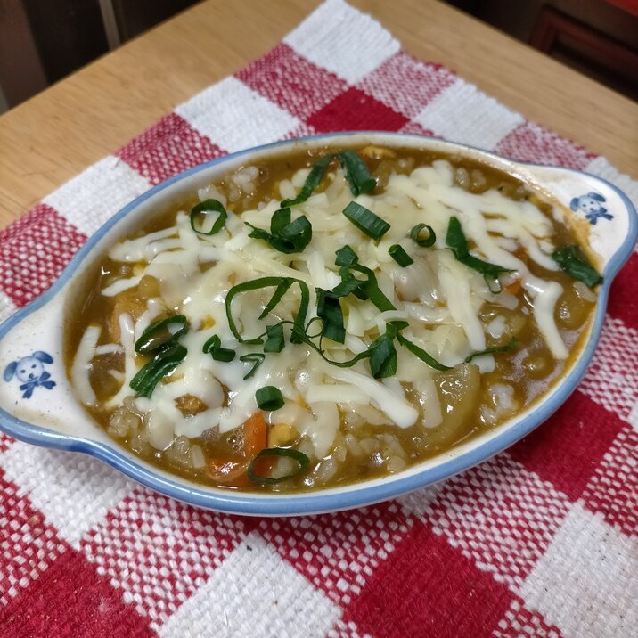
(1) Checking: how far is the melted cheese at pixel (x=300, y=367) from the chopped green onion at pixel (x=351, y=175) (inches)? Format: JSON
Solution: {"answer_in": 3.3}
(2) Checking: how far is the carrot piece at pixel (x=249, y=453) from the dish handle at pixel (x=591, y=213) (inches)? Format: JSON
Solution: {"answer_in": 6.1}
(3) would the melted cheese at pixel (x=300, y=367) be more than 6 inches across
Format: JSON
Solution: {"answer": false}
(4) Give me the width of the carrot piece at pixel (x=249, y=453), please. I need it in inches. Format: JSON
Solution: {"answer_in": 0.7}
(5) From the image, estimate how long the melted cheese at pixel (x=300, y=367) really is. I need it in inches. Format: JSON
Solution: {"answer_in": 6.5}
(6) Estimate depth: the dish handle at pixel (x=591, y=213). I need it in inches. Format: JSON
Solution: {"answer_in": 14.7}
